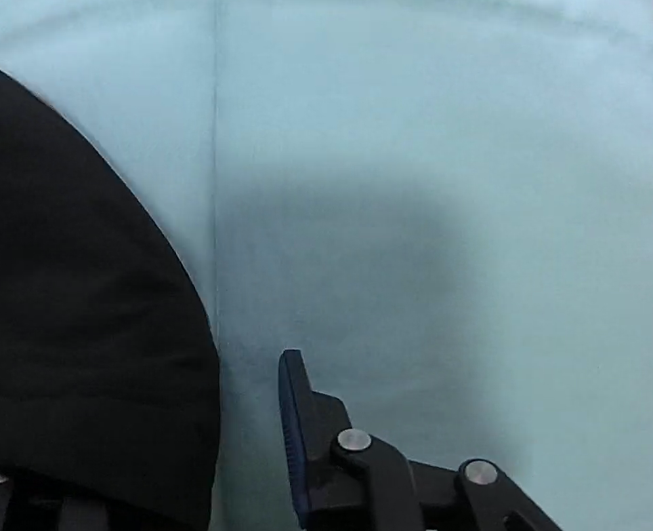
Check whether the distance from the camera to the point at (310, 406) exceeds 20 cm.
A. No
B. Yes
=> A
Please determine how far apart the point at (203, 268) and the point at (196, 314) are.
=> 1.7 cm
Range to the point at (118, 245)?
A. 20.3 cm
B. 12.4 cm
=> B
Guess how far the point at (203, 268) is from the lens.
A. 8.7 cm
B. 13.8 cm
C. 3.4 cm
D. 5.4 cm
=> B
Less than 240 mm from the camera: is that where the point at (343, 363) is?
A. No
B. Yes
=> B
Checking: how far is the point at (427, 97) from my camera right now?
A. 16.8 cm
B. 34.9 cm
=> A
